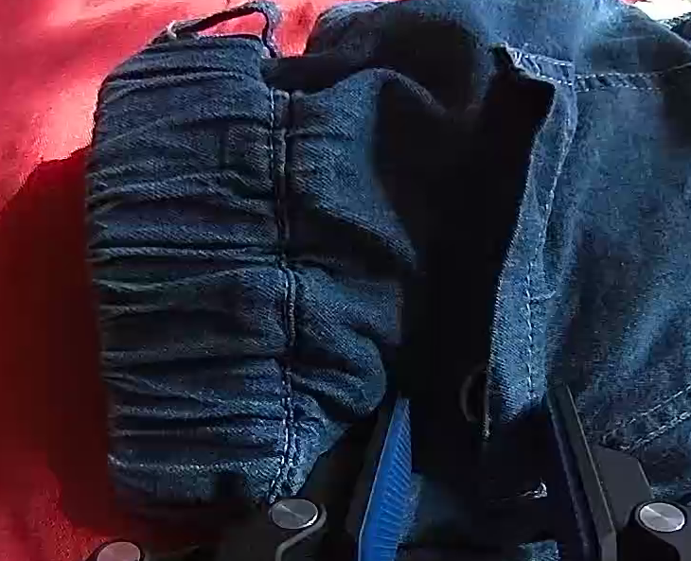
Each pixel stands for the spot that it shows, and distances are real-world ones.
Q1. Say how far point (366, 427) is from point (369, 529). Tell me briefly.
A1. I get 1.1 inches.

Q2. How much distance separates the camera from point (346, 403)? Tell me briefly.
A2. Somewhere near 4.2 inches.

Q3. Need depth of point (369, 529) from the camera. Tell me briefly.
A3. 3.1 inches or so.

Q4. How much is the distance from point (469, 109) to point (346, 403)? Tell me briefly.
A4. About 2.5 inches.

Q5. Is the separation between point (363, 453) and the camera under 1.6 inches? Answer yes or no.
A5. no

Q6. Estimate the distance between the camera and point (469, 109). Tell me briefly.
A6. 4.5 inches, roughly.

